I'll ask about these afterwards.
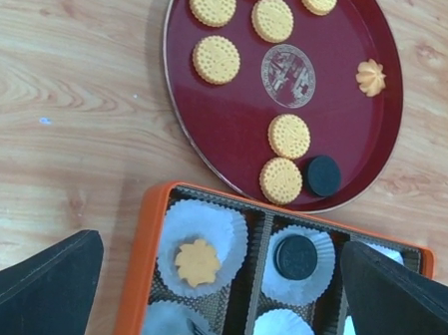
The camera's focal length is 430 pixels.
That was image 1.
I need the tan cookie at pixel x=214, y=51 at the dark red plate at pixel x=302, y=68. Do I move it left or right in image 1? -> right
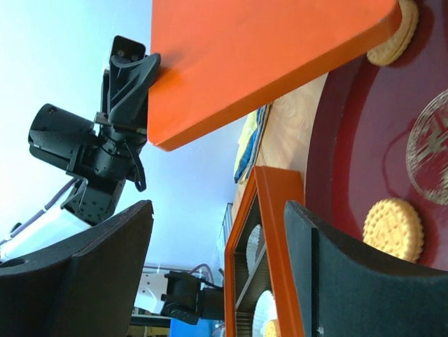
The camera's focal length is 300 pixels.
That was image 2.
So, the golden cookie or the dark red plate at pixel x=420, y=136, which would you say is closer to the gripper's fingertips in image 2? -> golden cookie
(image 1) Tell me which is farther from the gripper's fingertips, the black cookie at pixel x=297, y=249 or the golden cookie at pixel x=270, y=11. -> golden cookie
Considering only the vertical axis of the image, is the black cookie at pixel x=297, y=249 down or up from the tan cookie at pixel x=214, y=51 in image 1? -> down
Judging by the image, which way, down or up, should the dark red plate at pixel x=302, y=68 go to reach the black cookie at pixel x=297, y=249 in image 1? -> down
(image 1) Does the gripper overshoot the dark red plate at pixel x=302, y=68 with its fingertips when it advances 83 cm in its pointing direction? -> Yes.
